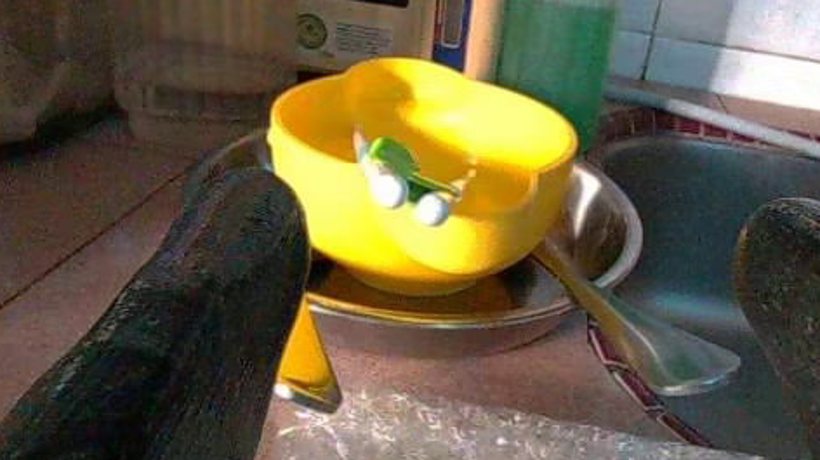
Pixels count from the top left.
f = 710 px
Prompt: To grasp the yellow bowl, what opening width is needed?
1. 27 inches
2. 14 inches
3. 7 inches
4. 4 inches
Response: 4

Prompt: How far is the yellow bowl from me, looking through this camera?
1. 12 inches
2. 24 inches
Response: 1

